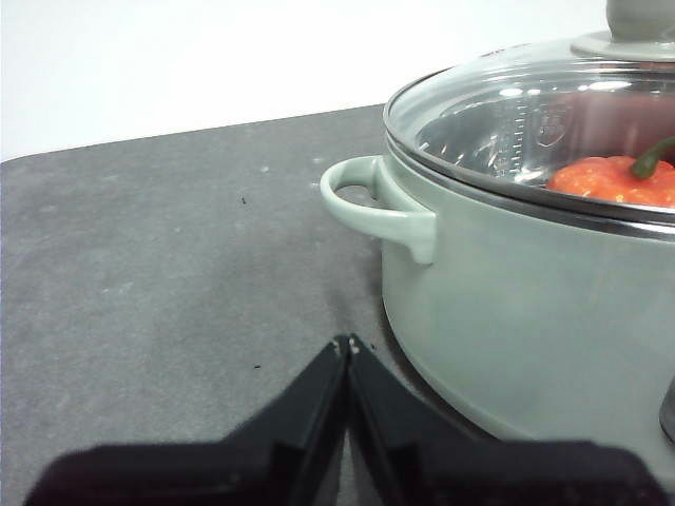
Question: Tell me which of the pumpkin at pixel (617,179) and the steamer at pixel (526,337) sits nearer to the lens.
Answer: steamer

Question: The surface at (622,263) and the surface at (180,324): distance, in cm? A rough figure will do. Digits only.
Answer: 29

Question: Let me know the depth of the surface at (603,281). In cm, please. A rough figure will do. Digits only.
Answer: 16

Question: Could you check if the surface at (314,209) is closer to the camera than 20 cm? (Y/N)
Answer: N

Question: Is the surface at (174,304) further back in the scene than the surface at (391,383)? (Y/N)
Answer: Y

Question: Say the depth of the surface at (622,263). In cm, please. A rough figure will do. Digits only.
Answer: 15

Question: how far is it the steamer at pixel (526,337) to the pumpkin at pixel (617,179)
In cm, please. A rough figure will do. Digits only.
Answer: 12

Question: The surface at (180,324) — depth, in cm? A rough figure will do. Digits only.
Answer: 35

